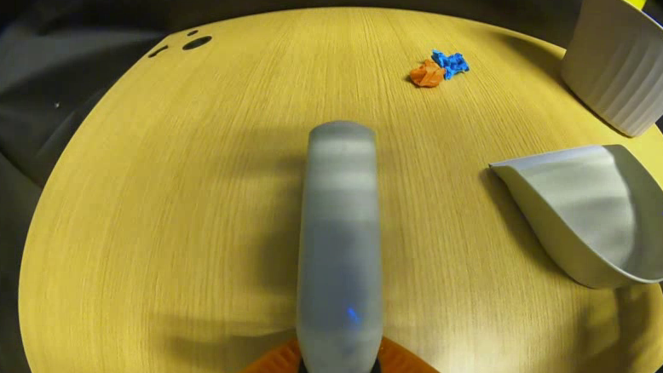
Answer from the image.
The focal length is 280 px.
The range from the camera to point [402, 86] is 25.6 centimetres.
Point [136, 69] and point [222, 150] sit about 39.3 centimetres from each other.
distance from point [169, 186] to point [402, 86] is roughly 24.5 centimetres
Looking at point [352, 306] and point [459, 37], what sits nearer the lens is point [352, 306].
